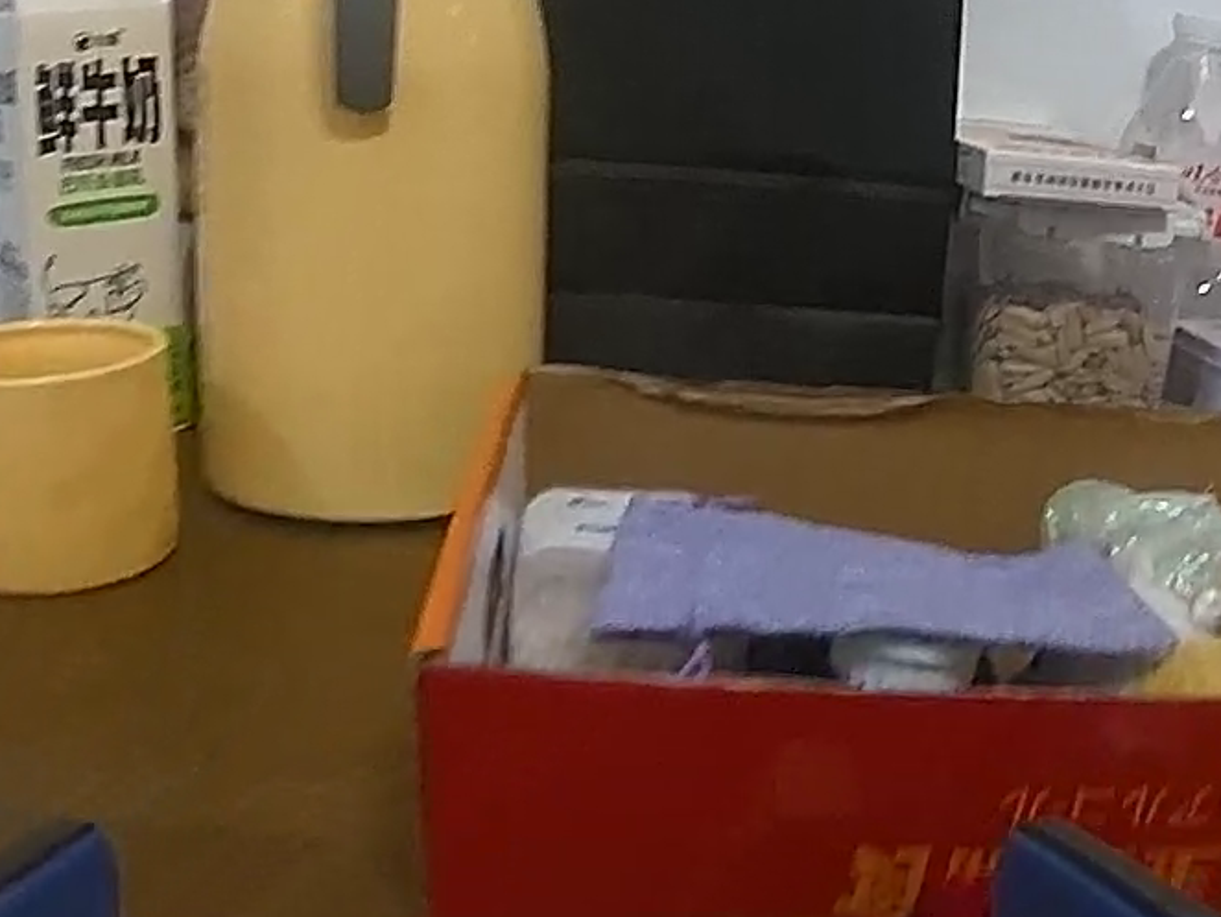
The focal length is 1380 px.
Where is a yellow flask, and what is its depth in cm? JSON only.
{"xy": [375, 146], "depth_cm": 47.2}
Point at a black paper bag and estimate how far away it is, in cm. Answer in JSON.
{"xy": [753, 54], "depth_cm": 60.2}
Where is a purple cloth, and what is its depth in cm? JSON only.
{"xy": [864, 598], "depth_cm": 33.2}
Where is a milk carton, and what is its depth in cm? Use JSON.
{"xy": [83, 128], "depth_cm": 55.7}
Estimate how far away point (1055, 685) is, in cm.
32.0
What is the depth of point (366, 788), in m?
0.35
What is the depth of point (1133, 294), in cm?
61.2
